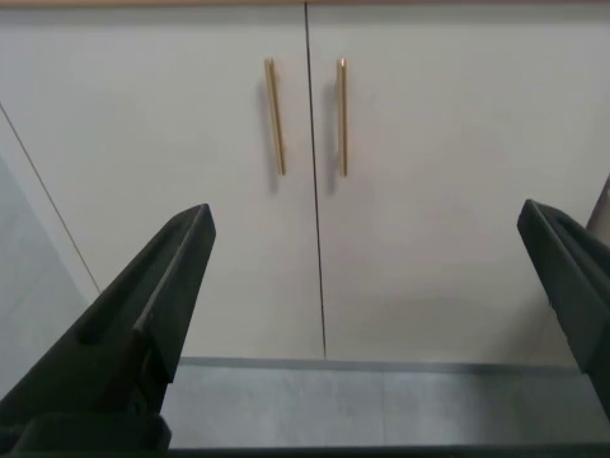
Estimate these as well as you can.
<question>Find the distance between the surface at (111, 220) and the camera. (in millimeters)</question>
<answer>663 mm</answer>
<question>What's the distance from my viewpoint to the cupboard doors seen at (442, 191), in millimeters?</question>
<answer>570 mm</answer>
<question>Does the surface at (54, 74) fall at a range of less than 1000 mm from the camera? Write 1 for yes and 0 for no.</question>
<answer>1</answer>
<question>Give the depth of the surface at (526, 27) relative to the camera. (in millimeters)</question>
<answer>431 mm</answer>
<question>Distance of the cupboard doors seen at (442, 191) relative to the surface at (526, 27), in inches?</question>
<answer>8.7 in</answer>
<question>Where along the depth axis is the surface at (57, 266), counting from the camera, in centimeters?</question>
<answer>71.6 cm</answer>
